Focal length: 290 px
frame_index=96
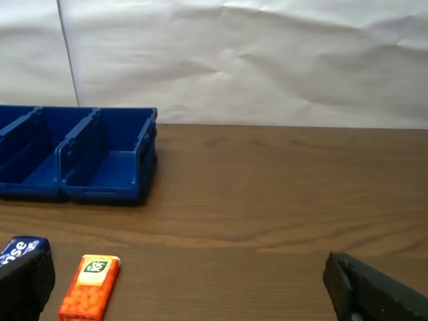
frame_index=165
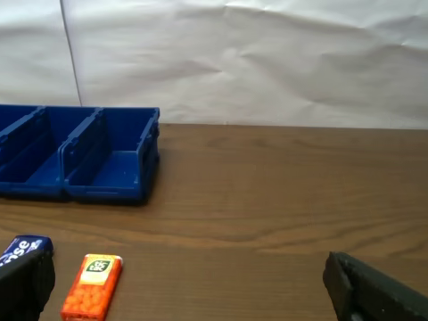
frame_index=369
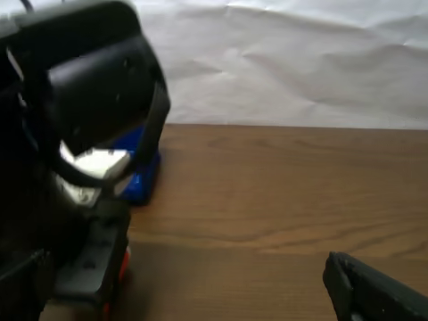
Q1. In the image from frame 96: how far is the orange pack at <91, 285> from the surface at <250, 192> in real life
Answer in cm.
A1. ~23.3 cm

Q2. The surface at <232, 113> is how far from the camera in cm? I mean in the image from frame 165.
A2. ~60.7 cm

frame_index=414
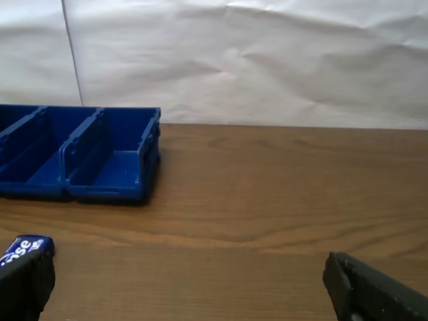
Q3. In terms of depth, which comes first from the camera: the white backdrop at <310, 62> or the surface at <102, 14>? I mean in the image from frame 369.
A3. The surface at <102, 14>

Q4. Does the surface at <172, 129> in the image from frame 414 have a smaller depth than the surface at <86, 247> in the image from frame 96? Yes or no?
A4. No

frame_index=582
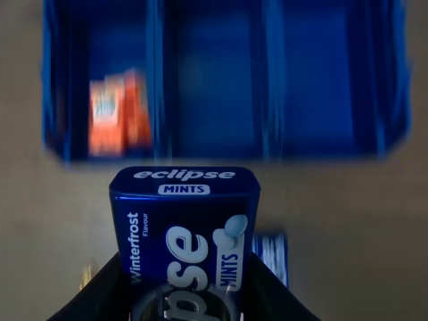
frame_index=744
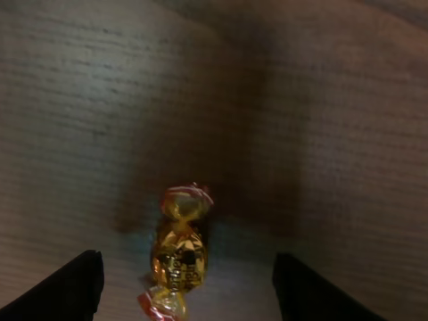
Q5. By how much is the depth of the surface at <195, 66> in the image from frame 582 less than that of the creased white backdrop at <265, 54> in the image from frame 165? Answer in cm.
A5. 27.4 cm

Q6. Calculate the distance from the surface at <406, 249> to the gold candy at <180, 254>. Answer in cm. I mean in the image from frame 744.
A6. ~8.1 cm

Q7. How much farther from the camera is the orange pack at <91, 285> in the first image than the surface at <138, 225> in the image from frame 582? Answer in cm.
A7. 16.8 cm

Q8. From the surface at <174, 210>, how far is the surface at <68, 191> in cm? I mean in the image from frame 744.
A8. ~3.9 cm

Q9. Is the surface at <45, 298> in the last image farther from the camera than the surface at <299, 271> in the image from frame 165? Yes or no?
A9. No

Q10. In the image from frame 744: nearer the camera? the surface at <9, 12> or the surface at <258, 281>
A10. The surface at <9, 12>

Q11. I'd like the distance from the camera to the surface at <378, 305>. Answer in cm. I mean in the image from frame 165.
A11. ~7.3 cm

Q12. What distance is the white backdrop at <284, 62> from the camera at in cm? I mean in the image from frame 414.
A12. ~55.7 cm

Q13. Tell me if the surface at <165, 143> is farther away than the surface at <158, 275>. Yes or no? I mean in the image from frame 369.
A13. Yes

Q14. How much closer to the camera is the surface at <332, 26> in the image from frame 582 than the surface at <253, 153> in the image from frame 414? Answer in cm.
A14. 21.4 cm

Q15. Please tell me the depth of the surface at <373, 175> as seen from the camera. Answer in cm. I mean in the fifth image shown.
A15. ~29.8 cm

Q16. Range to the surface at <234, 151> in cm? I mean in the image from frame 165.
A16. ~49.9 cm

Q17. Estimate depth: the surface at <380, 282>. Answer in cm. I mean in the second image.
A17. ~7.4 cm

